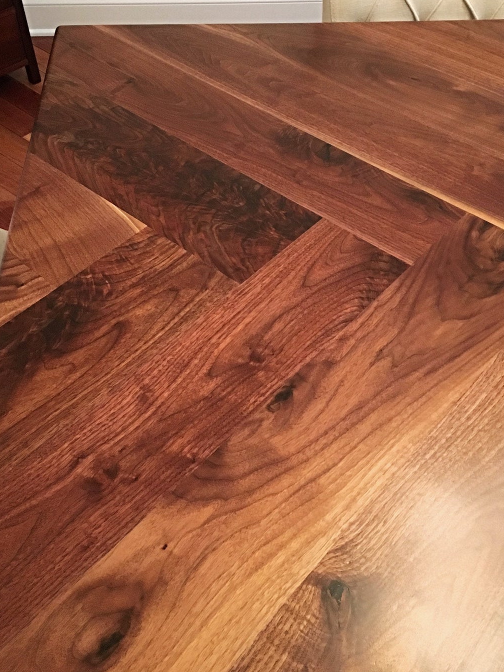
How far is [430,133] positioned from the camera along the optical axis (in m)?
1.00

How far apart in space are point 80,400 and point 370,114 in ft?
1.86

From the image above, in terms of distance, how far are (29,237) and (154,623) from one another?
18.6 inches

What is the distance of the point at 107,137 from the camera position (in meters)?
1.01

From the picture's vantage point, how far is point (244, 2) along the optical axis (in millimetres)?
2464

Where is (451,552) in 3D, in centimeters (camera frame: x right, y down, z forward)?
(16, 17, 62)

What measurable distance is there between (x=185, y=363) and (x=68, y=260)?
203 mm

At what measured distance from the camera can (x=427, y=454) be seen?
677 mm

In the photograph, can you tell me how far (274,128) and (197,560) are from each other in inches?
23.7

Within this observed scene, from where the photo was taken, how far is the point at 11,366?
2.47 feet

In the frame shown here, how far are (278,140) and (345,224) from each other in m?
0.18

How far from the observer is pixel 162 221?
0.90m

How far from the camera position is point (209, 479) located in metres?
0.66

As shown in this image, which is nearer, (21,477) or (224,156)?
(21,477)

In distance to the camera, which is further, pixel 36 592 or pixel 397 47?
pixel 397 47

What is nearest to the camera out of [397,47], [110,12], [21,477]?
[21,477]

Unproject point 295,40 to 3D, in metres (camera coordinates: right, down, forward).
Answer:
(0.07, -0.44, 1.16)

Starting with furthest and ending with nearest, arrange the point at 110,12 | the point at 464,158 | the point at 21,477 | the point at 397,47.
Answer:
1. the point at 110,12
2. the point at 397,47
3. the point at 464,158
4. the point at 21,477

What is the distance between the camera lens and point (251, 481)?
66 centimetres

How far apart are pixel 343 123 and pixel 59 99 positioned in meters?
0.39

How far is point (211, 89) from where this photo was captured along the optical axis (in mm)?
1076

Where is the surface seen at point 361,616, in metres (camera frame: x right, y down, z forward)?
(0.08, 0.21, 0.59)

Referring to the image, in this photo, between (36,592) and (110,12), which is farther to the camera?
(110,12)
